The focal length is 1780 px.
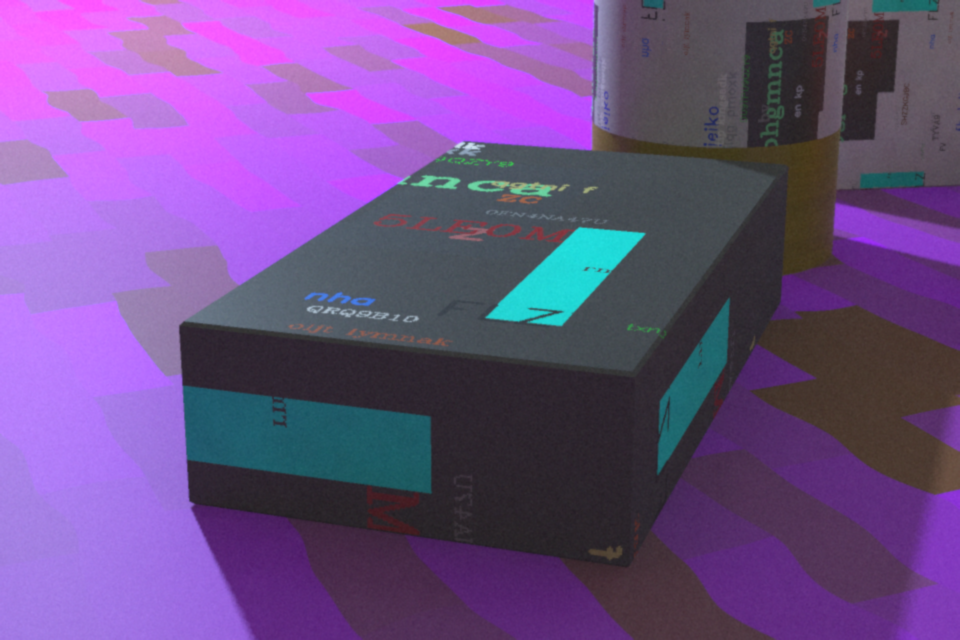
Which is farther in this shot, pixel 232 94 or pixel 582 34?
pixel 582 34

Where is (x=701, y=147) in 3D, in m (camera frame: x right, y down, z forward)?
(0.064, -0.050, 0.513)

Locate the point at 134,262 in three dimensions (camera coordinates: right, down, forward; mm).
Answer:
(-106, -18, 543)

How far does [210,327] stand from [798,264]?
0.228 m

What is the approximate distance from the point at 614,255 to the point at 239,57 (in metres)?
0.507

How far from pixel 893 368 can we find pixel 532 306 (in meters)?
0.126

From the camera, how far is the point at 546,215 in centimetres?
43.9

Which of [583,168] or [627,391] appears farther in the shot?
[583,168]

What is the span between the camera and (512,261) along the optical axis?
1.317 ft

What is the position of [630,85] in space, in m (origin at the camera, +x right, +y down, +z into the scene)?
(0.044, -0.069, 0.519)

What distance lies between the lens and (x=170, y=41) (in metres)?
0.921

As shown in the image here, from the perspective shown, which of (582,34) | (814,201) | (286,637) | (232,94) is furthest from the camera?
(582,34)

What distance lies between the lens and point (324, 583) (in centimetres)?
34.0

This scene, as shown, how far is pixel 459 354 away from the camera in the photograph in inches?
13.51

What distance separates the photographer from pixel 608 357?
0.340 metres

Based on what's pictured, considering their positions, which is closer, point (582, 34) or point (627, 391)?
point (627, 391)

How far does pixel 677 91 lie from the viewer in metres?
0.510

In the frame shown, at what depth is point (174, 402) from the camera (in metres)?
0.431

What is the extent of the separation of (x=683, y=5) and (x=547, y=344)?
0.186 m

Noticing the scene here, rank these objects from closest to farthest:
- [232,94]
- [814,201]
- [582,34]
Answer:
1. [814,201]
2. [232,94]
3. [582,34]

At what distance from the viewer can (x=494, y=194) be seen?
1.505 ft

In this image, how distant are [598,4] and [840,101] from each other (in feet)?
0.256

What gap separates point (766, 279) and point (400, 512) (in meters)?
0.156
